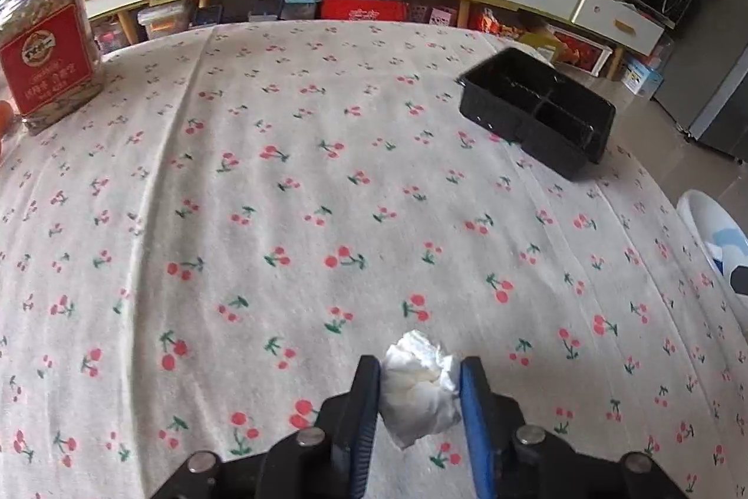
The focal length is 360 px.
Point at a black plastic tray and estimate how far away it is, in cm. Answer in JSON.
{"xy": [514, 94], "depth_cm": 26.0}
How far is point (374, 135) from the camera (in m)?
0.222
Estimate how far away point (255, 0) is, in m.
0.761
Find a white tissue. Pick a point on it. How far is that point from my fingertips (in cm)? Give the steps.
Where the fingertips would meet: at (417, 372), depth ≈ 13.1 cm
White tissue: at (419, 376), depth ≈ 11.4 cm
Ahead = object depth - fingertip depth = 11.4 - 13.1 = -1.7 cm
Right of the fingertips ≈ 0.1 cm
Down from the fingertips ≈ -0.3 cm
Distance = sqrt(ahead^2 + right^2 + down^2) = sqrt((-1.7)^2 + 0.1^2 + (-0.3)^2) = 1.7 cm
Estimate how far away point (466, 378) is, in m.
0.104
